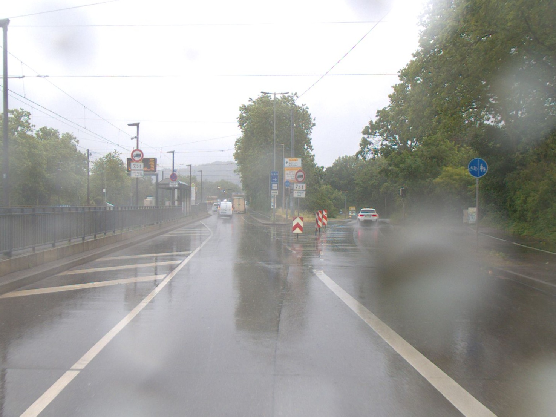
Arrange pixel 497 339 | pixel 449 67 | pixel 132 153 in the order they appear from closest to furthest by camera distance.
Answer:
pixel 497 339 < pixel 449 67 < pixel 132 153

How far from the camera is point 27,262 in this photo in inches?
491

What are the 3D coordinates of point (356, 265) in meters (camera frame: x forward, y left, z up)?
(29.21, -3.71, -2.60)

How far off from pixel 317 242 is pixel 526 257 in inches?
667

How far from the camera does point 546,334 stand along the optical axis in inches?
308

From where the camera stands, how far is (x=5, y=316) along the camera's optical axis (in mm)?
11609

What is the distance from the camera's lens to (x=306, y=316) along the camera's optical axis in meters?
29.2

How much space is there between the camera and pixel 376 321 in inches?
327

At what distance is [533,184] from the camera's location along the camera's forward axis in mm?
31893

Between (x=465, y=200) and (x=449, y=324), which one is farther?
(x=465, y=200)

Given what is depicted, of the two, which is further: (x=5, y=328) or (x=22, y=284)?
(x=5, y=328)

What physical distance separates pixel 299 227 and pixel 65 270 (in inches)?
670

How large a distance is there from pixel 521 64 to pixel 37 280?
25.1m

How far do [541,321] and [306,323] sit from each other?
68.3ft

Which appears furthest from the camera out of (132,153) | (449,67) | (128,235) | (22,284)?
(132,153)

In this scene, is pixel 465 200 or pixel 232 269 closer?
pixel 232 269

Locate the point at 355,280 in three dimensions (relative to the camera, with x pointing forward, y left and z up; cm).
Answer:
(2912, -369, -327)

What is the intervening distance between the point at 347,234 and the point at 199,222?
23.2ft

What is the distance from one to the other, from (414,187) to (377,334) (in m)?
50.0

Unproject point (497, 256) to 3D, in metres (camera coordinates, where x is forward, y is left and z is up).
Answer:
(17.83, -6.33, -1.32)

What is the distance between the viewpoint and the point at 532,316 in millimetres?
9156

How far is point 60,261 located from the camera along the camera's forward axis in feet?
46.2

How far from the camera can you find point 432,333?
7602 mm
